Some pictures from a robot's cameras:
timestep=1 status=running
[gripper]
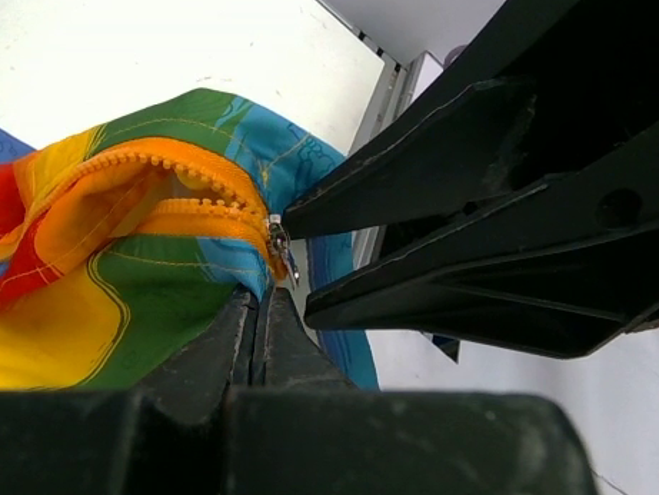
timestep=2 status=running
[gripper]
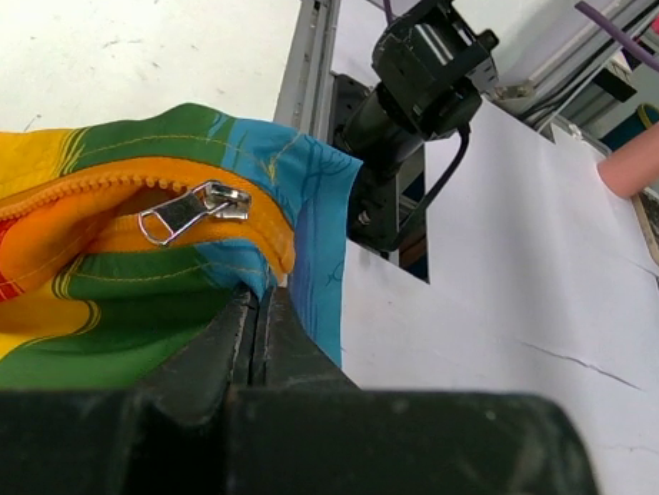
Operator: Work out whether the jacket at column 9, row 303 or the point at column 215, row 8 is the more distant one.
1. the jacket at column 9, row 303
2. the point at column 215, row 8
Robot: 2
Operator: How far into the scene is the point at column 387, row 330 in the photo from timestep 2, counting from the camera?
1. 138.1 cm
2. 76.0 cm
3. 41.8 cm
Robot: 3
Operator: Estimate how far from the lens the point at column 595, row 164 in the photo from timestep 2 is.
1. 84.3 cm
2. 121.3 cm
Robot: 1
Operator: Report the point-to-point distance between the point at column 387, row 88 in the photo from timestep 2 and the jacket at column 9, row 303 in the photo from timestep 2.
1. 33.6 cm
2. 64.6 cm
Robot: 1
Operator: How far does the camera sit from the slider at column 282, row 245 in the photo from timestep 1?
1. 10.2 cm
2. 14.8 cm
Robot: 2
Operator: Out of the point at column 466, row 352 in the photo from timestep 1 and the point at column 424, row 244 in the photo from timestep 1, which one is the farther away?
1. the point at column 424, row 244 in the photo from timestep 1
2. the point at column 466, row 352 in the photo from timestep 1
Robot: 2
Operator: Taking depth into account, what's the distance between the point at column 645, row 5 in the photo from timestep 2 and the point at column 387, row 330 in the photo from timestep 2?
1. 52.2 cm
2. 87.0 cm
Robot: 1
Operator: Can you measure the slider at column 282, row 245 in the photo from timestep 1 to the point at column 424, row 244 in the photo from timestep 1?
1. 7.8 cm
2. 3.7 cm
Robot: 2
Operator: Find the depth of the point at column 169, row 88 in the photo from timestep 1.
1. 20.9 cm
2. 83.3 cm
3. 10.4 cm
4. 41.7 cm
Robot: 4
